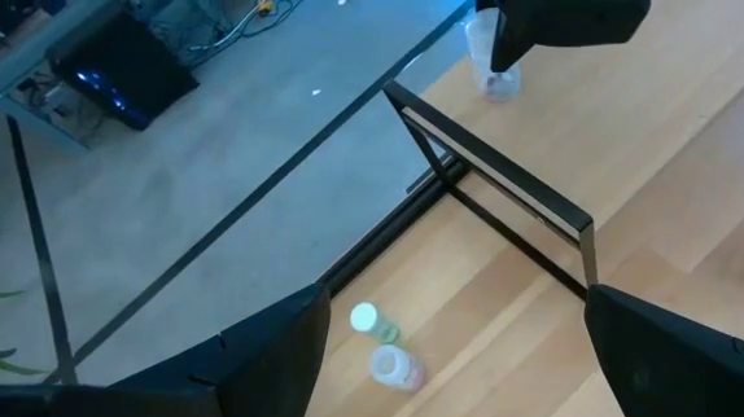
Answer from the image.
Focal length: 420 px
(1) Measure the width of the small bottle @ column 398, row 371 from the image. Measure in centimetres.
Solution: approximately 3.2 centimetres
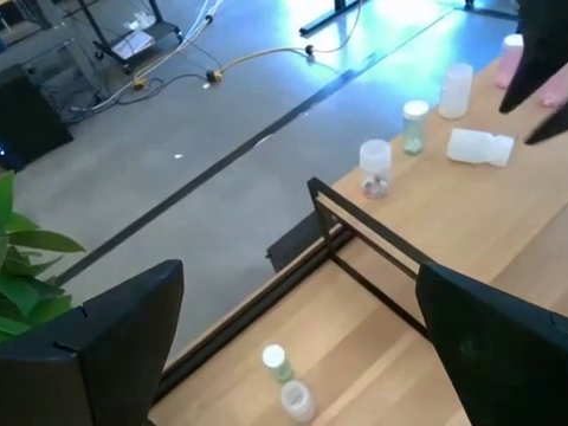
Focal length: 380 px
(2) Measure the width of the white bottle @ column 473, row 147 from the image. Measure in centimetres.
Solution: approximately 3.4 centimetres
